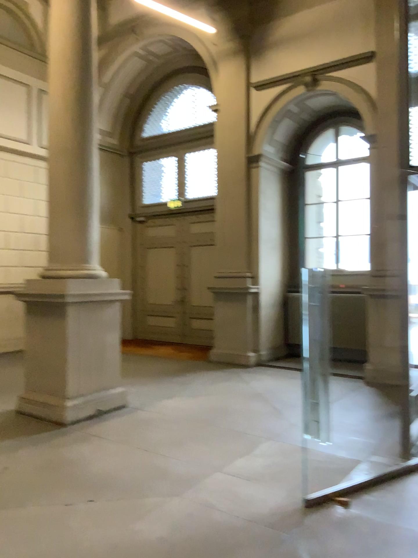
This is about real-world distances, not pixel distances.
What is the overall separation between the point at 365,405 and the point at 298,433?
106 cm

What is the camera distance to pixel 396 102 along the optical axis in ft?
12.3

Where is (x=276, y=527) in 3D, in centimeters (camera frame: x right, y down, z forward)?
(39, 147, 274)

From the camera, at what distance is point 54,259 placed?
495cm

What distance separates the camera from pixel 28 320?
4996mm

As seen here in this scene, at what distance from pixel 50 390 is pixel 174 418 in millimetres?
1305

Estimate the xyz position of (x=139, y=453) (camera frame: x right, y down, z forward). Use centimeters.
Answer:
(-58, 144, 384)

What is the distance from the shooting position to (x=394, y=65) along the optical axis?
3.76 meters

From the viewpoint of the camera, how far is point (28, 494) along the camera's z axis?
3.14m

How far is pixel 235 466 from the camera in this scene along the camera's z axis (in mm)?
3580

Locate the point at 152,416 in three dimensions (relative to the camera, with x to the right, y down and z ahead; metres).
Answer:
(-0.59, 1.42, 4.78)

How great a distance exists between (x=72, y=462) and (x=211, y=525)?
142 centimetres

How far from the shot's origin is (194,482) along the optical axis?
3322mm

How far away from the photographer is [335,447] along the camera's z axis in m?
3.94

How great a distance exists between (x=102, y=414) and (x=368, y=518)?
2.91 metres

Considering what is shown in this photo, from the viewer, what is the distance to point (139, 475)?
343cm
